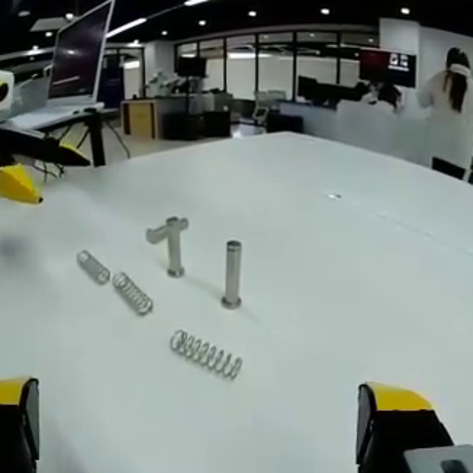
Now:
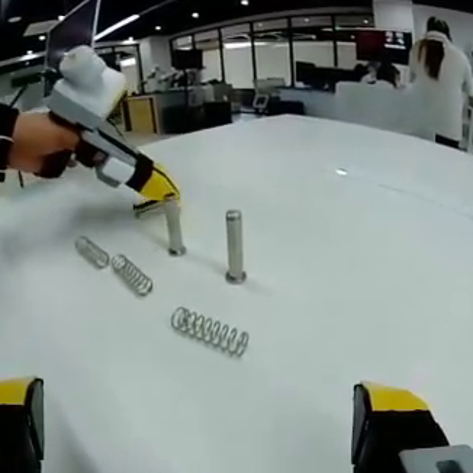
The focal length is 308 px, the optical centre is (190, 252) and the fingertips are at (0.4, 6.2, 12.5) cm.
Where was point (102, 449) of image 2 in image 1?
[100, 466]
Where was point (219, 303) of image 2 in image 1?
[215, 328]
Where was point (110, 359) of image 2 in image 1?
[110, 376]
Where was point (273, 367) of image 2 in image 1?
[265, 394]
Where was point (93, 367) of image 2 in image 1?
[93, 384]
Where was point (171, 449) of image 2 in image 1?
[166, 467]
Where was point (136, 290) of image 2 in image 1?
[136, 309]
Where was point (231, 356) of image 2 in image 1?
[225, 380]
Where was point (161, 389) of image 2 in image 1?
[158, 409]
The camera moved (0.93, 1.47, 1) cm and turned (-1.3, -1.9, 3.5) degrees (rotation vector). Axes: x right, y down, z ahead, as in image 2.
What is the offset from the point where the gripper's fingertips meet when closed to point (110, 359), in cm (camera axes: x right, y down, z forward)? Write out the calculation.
Same point in image 1: (110, 376)
Lens distortion: too large to triangulate
Depth ≈ 18.9 cm
Right of the camera ≈ -5.2 cm
Down from the camera ≈ 7.0 cm
From the fingertips = (right, down, depth) − fingertips = (-5.2, 7.0, 18.9) − (0.4, 6.2, 12.5) = (-5.6, 0.8, 6.4) cm
Would closing now pinch that exact spot? no
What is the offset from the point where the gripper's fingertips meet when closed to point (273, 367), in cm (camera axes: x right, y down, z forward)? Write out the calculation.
Same point in image 1: (265, 394)
Lens distortion: too large to triangulate
Depth ≈ 17.0 cm
Right of the camera ≈ 4.9 cm
Down from the camera ≈ 6.9 cm
From the fingertips = (right, down, depth) − fingertips = (4.9, 6.9, 17.0) − (0.4, 6.2, 12.5) = (4.5, 0.7, 4.5) cm
Would closing now pinch that exact spot? no
